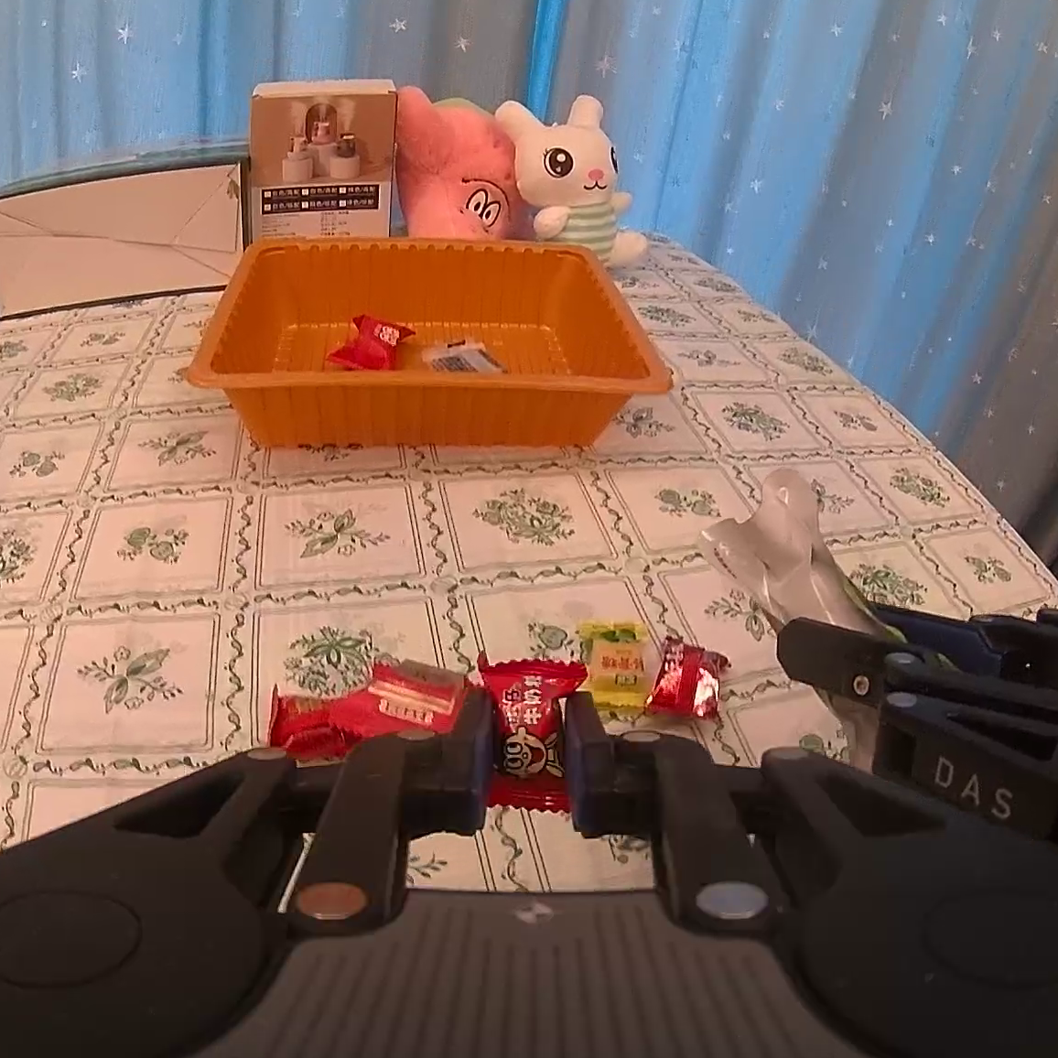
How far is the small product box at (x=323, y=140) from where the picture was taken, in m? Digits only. 0.52
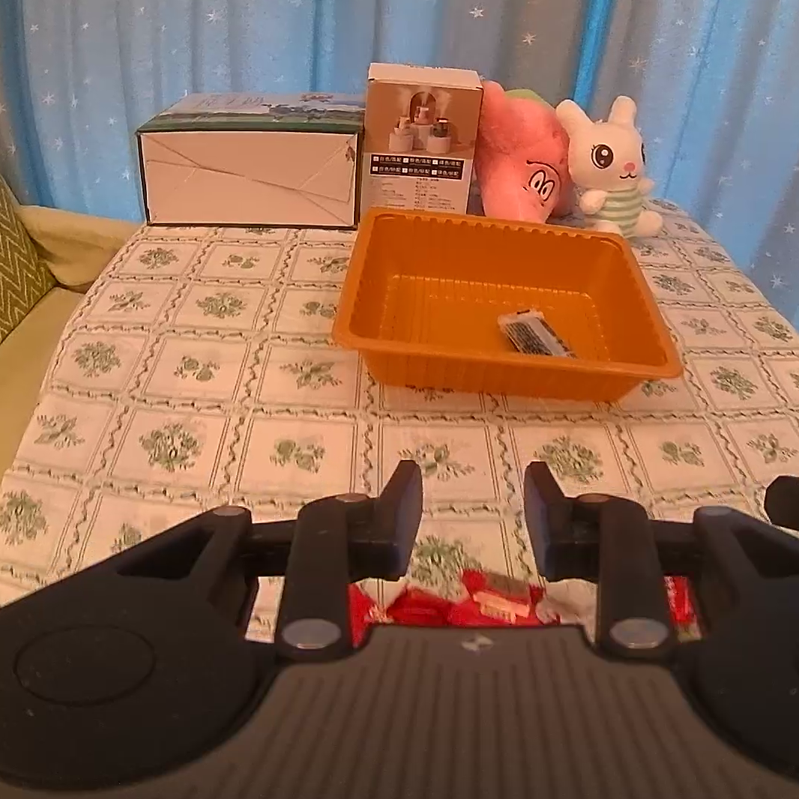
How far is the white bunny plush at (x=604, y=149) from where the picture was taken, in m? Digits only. 0.64
